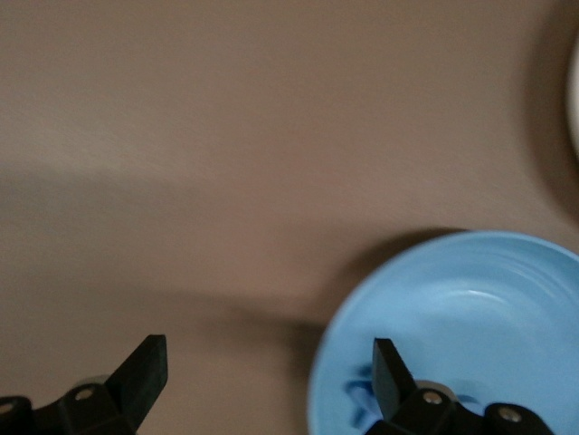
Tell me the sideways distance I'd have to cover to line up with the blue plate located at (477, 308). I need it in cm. My estimate is 12.7 cm to the right.
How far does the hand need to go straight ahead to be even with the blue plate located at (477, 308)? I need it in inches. 2.2 in from the fingertips.
